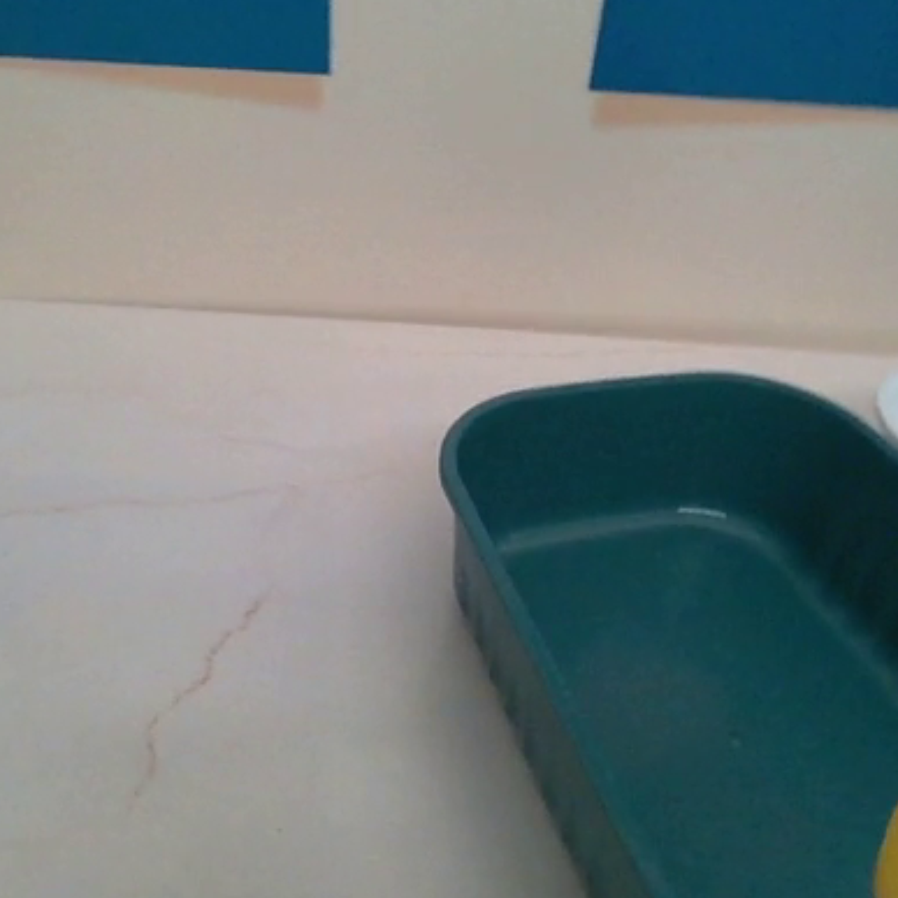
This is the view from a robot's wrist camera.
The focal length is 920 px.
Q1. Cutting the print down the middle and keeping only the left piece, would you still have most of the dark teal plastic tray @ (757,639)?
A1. no

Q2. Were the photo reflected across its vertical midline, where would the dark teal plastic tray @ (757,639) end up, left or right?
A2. left

